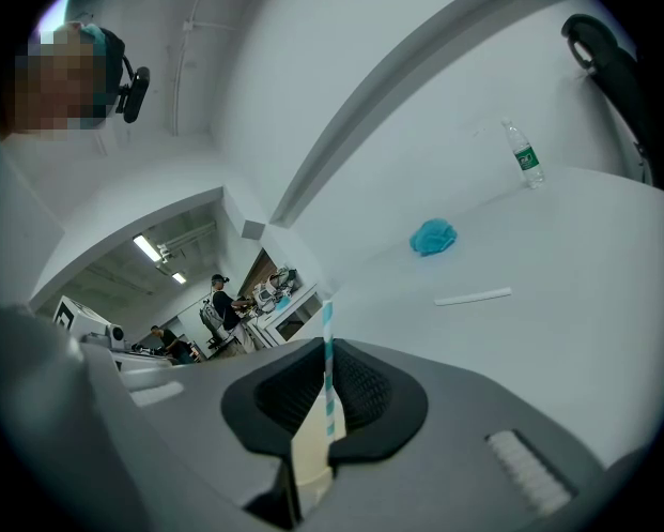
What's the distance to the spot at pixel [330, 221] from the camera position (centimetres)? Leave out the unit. 123.4
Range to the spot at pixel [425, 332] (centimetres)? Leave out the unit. 22.7
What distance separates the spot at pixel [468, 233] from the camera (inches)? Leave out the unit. 15.2
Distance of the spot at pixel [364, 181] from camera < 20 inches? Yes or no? No
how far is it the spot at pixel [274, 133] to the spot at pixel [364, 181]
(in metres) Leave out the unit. 0.743
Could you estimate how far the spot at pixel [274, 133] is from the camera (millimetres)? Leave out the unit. 914
